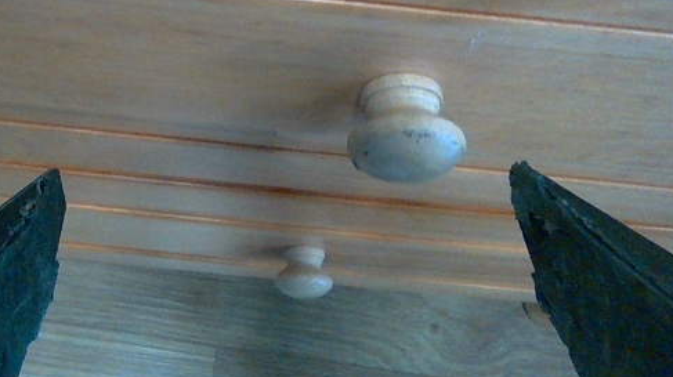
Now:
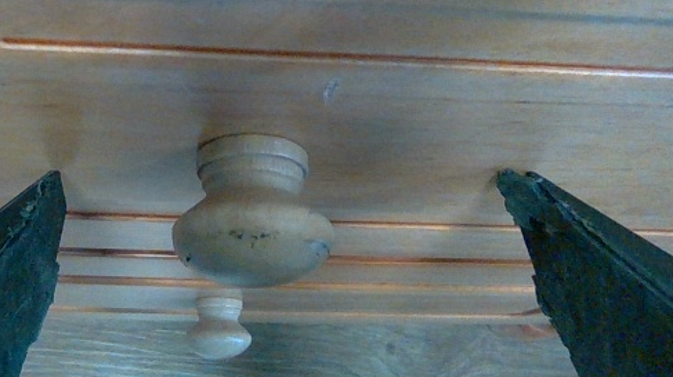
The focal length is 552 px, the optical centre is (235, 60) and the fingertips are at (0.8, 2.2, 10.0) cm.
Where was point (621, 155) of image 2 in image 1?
out of view
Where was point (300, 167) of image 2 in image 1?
[439, 100]
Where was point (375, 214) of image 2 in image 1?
[473, 157]
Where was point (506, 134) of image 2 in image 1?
[592, 83]
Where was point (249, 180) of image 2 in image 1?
[407, 103]
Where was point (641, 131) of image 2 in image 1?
out of view
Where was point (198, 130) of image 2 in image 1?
[371, 68]
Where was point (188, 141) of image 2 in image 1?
[361, 77]
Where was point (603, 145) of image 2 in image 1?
[663, 97]
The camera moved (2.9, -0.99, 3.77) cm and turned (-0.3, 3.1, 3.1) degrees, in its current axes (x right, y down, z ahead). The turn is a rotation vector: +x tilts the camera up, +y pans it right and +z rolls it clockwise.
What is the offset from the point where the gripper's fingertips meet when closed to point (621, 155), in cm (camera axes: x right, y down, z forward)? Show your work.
Same point in image 1: out of view, so can't triangulate
Depth: about 9.5 cm
Right of the camera = (x - centre x) * depth / focal length = (621 - 235) * 9.5 / 552 = 6.6 cm
Down from the camera = (y - centre y) * depth / focal length = (155 - 60) * 9.5 / 552 = 1.6 cm
Offset = (right, down, depth) - fingertips = (6.6, 1.6, 9.5) - (0.8, 2.2, 10.0) = (5.8, -0.6, -0.5) cm
Would closing now pinch that exact spot? no
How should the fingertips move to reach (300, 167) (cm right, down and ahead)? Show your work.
Same point in image 1: (439, 100)
Lens distortion: small
Without the rotation = (439, 100) rotated by (0.3, -3.1, -3.1) degrees = (407, 86)
Disparity in x = 407 - 300 = 107 px
Pixels from centre = 407 - 235 = 172 px
Depth = (focal length * move right - pixels from centre * move ahead) / disparity = (552 * 2.9 - 172 * 3.77) / 107 = (1600.8 - 648.44) / 107 = 952.36 / 107 = 8.9 cm
Right of the camera = (x - centre x) * depth / focal length = (300 - 235) * 8.9 / 552 = 1.0 cm
Down from the camera = (y - centre y) * depth / focal length = (167 - 60) * 8.9 / 552 = 1.7 cm
Offset = (right, down, depth) - fingertips = (1.0, 1.7, 8.9) - (0.8, 2.2, 10.0) = (0.2, -0.5, -1.1) cm
Would closing now pinch that exact spot? maybe
